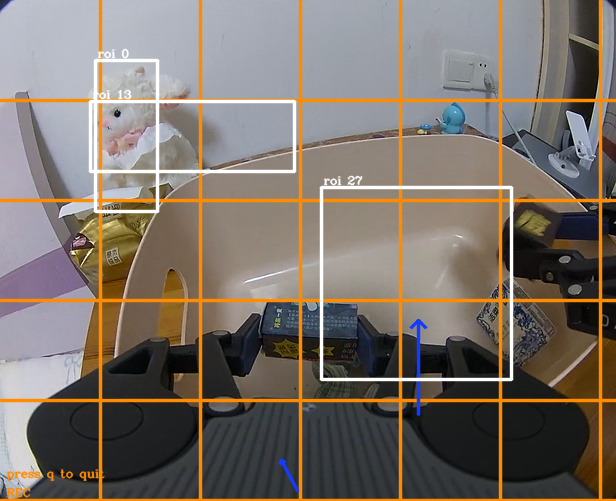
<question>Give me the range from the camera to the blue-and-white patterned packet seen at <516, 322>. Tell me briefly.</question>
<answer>6.5 inches, roughly.</answer>
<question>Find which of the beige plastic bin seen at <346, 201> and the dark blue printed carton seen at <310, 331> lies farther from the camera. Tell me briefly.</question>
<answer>Farther: the beige plastic bin</answer>
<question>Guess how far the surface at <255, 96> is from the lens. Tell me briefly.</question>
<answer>Approximately 16.1 inches.</answer>
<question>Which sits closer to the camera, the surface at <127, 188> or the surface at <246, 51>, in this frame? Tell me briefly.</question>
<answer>Going with the surface at <127, 188>.</answer>
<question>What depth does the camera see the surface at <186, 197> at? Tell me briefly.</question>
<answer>Approximately 7.7 inches.</answer>
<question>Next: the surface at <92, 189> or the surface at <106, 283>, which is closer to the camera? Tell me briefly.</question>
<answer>The surface at <106, 283>, I think.</answer>
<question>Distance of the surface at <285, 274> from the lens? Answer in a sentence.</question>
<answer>I'd say 10.4 inches.</answer>
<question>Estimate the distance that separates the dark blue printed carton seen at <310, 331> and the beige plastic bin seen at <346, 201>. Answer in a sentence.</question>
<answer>My estimate is 5.5 inches.</answer>
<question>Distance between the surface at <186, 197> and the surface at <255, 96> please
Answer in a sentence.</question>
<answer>I'd say 11.8 inches.</answer>
